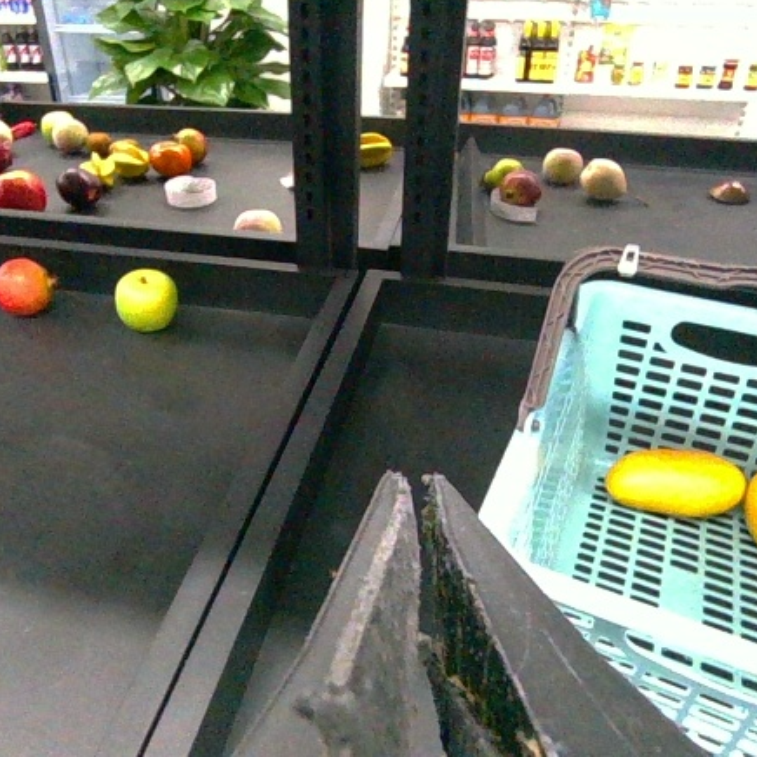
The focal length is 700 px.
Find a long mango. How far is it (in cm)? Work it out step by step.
Pixel: (676, 482)
Opposite edges: (606, 482), (745, 482)
Size in pixels = 745 - 606 = 139 px
Physical size ≈ 11.8 cm
Depth = focal length · physical size / size in pixels = 700 · 11.8 / 139 = 59.4 cm
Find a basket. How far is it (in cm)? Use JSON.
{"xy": [752, 366], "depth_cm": 60.9}
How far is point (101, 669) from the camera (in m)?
0.517
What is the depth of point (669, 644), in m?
0.326
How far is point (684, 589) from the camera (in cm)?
56.7
